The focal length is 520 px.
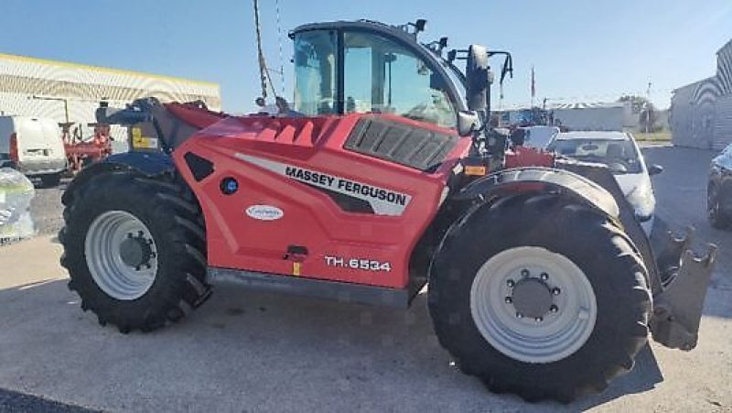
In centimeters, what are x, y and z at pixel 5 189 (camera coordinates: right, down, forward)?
(-517, -25, 746)

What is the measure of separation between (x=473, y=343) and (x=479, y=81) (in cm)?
172

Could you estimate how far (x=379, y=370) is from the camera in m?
3.60

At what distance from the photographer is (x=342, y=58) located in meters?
3.98

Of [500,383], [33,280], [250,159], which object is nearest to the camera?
[500,383]

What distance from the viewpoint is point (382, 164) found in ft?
11.6

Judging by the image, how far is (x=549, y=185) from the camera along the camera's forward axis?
3.28 metres

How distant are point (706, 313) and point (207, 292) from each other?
173 inches

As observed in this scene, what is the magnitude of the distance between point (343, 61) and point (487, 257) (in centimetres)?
186

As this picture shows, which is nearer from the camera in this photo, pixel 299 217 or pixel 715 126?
pixel 299 217

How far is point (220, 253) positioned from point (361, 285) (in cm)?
118

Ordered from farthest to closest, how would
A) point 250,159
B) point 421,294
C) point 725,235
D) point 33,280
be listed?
1. point 725,235
2. point 33,280
3. point 421,294
4. point 250,159

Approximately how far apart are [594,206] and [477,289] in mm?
881

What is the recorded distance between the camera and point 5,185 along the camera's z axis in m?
7.46

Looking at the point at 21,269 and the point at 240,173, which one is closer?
the point at 240,173

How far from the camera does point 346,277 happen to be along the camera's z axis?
12.0 feet

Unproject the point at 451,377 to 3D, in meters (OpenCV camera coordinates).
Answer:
(0.57, 1.14, 3.46)

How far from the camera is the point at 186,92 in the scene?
43781 mm

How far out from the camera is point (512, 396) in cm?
322

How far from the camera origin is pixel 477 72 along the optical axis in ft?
11.4

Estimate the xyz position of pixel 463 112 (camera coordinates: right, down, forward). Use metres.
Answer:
(0.74, -0.72, 3.95)

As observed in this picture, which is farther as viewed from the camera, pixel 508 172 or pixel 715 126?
pixel 715 126

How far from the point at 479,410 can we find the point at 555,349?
0.61 meters
